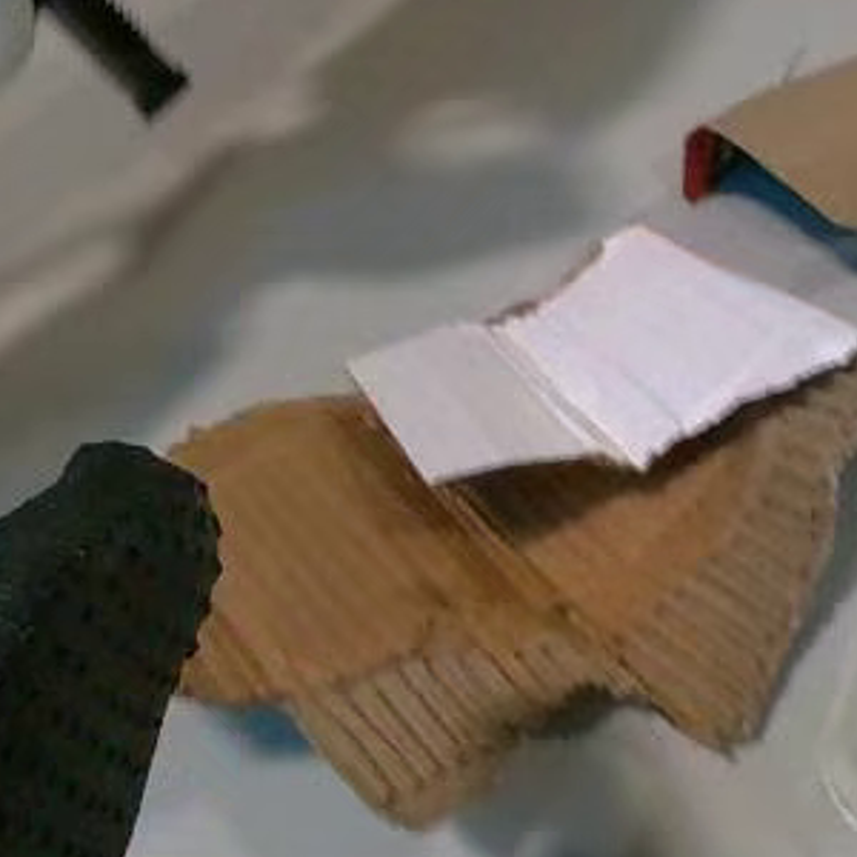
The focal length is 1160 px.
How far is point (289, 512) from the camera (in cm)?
18.6
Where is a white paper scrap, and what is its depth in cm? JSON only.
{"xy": [658, 341], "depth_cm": 18.8}
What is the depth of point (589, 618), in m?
0.170
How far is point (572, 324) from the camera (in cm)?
20.1
